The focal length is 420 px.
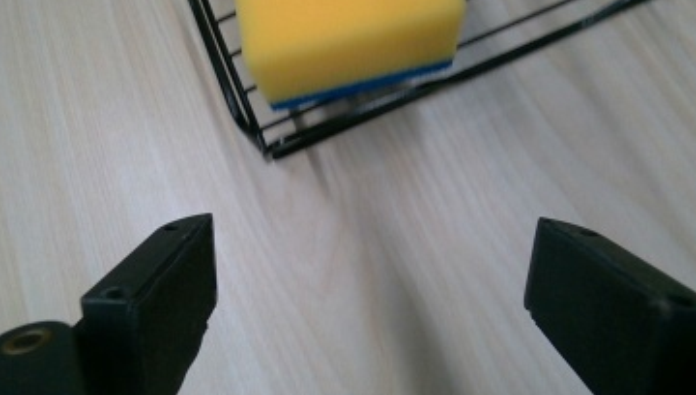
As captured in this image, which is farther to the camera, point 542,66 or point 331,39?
point 542,66

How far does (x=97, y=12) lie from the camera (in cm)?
22.2

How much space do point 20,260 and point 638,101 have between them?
0.945 feet

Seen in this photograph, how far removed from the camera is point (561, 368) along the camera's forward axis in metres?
0.162

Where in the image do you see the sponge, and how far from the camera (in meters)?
[347,28], 0.129 meters

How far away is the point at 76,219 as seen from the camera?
194 mm

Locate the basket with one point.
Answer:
(240, 91)

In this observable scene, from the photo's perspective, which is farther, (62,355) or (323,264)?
(323,264)

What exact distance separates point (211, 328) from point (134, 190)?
7.5 cm

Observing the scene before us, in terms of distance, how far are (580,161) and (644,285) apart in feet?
0.424

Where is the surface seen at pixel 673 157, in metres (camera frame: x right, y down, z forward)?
(0.133, -0.016, 0.177)

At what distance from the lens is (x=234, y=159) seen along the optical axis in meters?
0.194

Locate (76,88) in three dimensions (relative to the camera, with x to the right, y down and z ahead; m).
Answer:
(-0.141, -0.057, 0.211)

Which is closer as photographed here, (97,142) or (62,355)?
(62,355)

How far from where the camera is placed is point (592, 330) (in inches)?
2.93

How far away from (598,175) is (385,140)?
3.51 inches

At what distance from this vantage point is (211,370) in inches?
6.78

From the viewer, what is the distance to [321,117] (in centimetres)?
19.5

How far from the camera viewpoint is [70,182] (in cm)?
19.8
